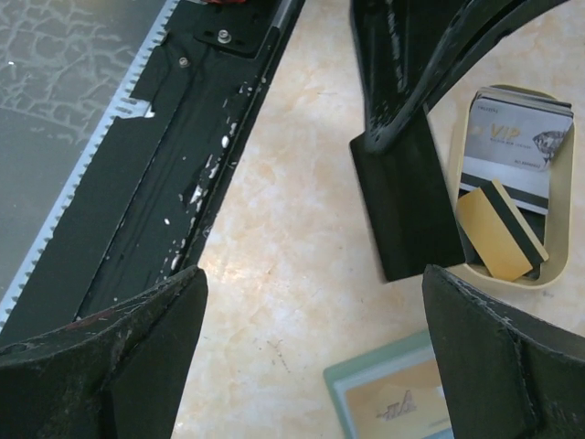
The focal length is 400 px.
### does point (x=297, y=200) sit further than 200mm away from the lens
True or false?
true

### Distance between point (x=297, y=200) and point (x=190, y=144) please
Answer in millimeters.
120mm

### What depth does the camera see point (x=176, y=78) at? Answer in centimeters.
41.5cm

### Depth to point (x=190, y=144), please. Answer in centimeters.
39.7cm

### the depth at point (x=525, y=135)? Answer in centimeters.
34.4cm

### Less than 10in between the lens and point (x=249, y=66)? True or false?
false

